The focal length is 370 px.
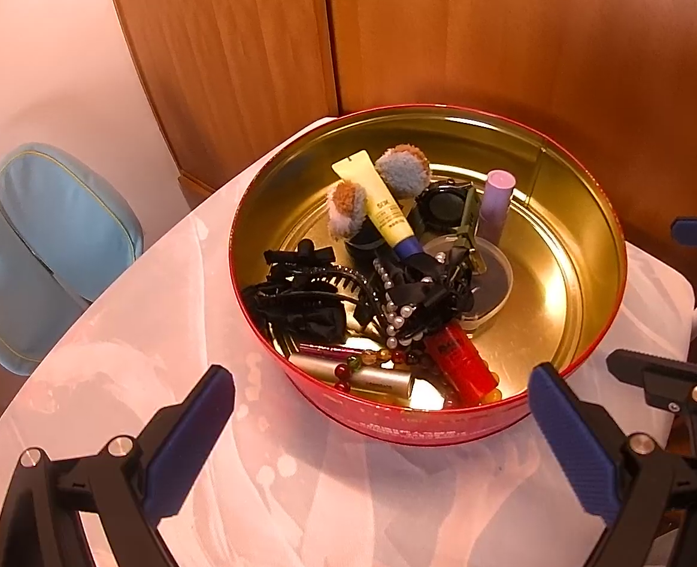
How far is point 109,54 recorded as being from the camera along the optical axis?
68.2cm

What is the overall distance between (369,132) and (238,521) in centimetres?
32.6

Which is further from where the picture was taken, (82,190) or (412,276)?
(82,190)

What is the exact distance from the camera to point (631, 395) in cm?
20.5

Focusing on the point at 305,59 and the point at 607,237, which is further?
the point at 305,59

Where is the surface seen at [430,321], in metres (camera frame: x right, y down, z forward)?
(0.049, 0.023, 0.214)

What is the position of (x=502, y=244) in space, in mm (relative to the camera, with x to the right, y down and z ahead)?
(134, -34, 300)

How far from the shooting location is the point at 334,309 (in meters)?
0.25

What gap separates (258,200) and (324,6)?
28.2cm

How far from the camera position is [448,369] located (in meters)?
0.21

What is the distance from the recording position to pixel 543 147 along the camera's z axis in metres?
0.26

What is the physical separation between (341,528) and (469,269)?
18.4 centimetres

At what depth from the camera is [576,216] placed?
0.839 feet

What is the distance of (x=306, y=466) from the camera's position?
219 mm

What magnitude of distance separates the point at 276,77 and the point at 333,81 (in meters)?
0.10

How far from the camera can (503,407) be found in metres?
0.15

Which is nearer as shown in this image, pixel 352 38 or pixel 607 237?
pixel 607 237
